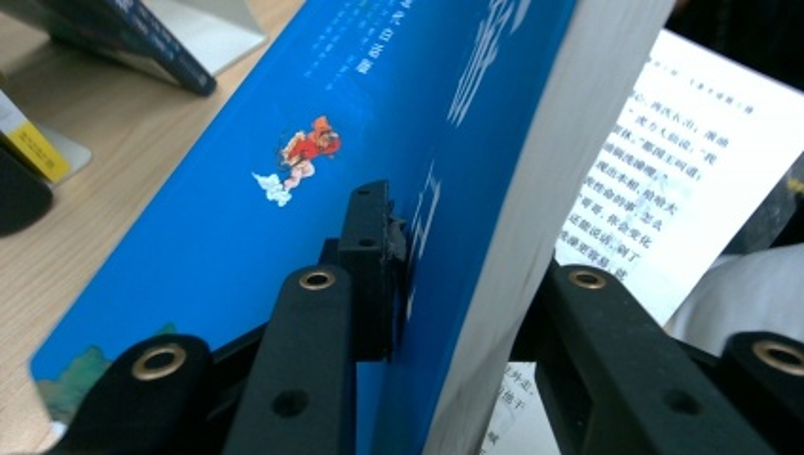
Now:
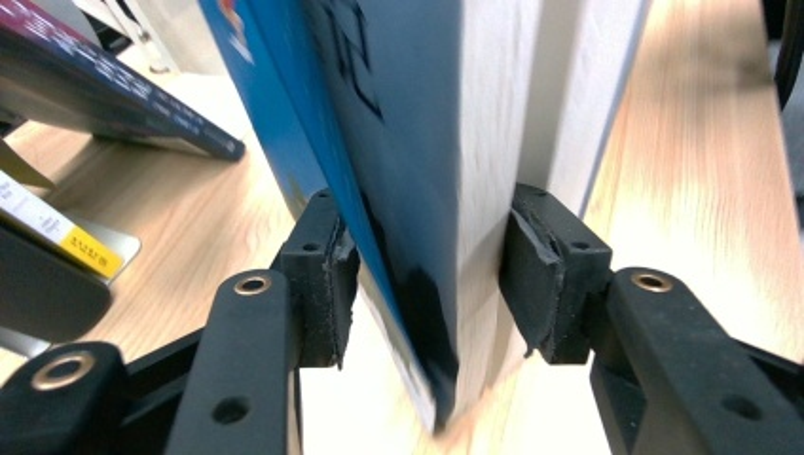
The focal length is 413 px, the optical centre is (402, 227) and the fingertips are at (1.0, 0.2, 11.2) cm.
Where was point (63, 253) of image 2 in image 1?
[11, 146]
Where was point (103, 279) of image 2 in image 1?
[47, 182]
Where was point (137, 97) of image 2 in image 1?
[118, 7]
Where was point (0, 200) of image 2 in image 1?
out of view
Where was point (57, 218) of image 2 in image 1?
[11, 109]
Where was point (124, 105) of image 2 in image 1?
[102, 11]
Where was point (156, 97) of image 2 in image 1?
[137, 12]
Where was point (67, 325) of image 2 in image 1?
[4, 218]
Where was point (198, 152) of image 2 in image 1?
[167, 78]
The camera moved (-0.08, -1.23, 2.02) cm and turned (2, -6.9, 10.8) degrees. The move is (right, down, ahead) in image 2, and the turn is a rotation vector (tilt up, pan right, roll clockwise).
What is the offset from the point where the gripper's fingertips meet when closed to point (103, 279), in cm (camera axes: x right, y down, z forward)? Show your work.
In image 1: (47, 182)
Lens distortion: small
Corrected for the turn = (47, 182) rotated by (-2, 6.9, -10.8) degrees = (125, 257)
Disparity in x = 125 − 103 = 22 px
Pixels from centre = 125 − 402 = -277 px
Depth = (focal length × move right − pixels from centre × move ahead) / disparity = (413 × (-0.08) − (-277) × 2.02) / 22 = (-33.04 − (-559.54)) / 22 = 526.5 / 22 = 23.9 cm
Right of the camera ≈ -17.5 cm
Down from the camera ≈ 3.0 cm
From the fingertips = (right, down, depth) − fingertips = (-17.5, 3.0, 23.9) − (1.0, 0.2, 11.2) = (-18.5, 2.8, 12.7) cm
Would the fingertips close on that exact spot? no
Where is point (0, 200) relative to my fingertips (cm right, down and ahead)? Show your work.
In image 1: out of view, so can't triangulate
Depth ≈ 19.3 cm
Right of the camera = (x − centre x) × depth / focal length = (0 − 402) × 19.3 / 413 = -18.8 cm
Down from the camera = (y − centre y) × depth / focal length = (200 − 227) × 19.3 / 413 = -1.3 cm
From the fingertips = (right, down, depth) − fingertips = (-18.8, -1.3, 19.3) − (1.0, 0.2, 11.2) = (-19.8, -1.5, 8.1) cm
Would the fingertips close on that exact spot? no
